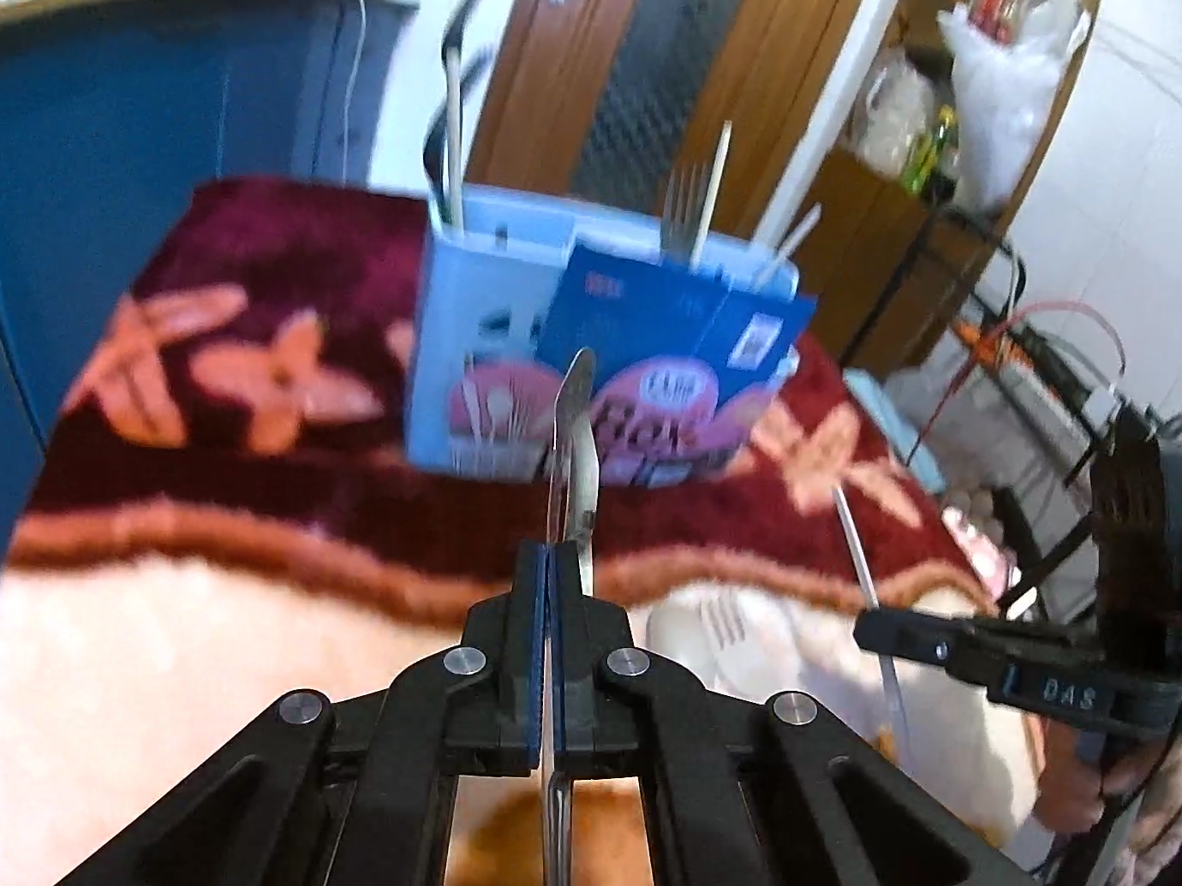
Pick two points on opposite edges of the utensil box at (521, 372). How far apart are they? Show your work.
Physical span ≈ 13.1 cm
Endpoints: (504, 480), (551, 196)
Apparent span = √((551 - 504)² + (480 - 196)²) = 288 px
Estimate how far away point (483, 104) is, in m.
1.241
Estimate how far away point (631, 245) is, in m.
0.245
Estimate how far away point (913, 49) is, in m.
0.797
